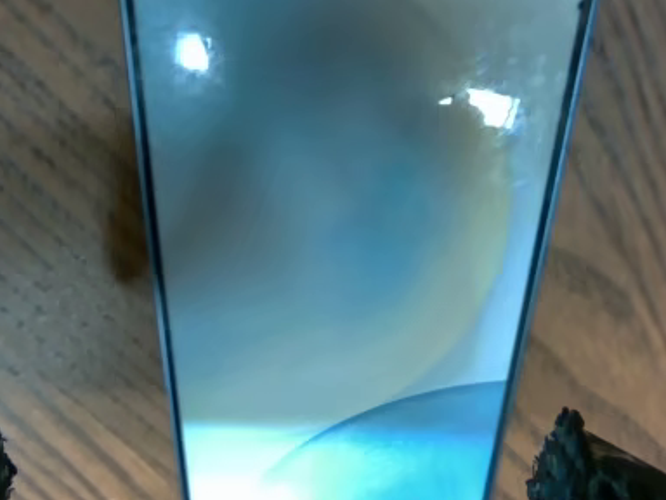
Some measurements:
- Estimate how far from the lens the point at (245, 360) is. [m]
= 0.118
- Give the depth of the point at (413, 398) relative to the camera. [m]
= 0.125
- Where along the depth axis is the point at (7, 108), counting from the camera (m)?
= 0.101
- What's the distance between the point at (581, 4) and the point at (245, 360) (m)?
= 0.089
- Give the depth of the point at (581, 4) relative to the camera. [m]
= 0.094
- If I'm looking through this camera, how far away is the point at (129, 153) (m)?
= 0.107
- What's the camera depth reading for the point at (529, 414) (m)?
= 0.144
